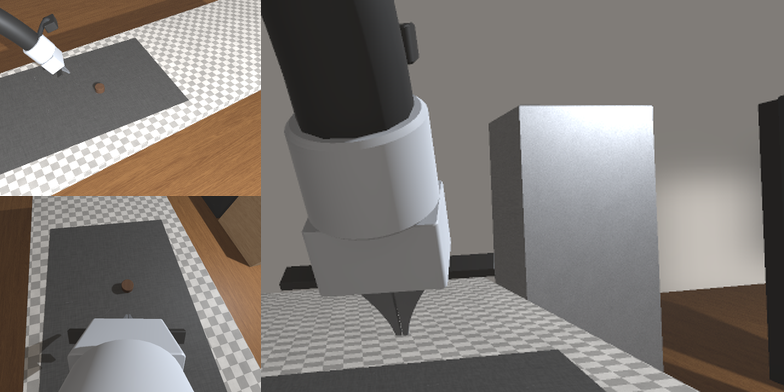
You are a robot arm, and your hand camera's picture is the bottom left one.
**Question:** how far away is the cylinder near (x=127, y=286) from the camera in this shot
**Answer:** about 27.5 cm

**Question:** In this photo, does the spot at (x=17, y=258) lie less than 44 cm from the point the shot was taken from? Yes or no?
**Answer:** no

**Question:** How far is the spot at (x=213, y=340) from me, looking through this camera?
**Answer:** about 26.2 cm

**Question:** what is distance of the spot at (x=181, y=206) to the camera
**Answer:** about 148.2 cm

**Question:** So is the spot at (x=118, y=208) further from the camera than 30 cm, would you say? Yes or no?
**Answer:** yes

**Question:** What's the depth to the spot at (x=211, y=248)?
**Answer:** about 126.4 cm

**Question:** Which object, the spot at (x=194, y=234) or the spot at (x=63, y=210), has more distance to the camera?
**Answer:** the spot at (x=194, y=234)

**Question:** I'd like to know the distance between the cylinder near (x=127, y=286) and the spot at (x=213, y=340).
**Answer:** about 26.0 cm

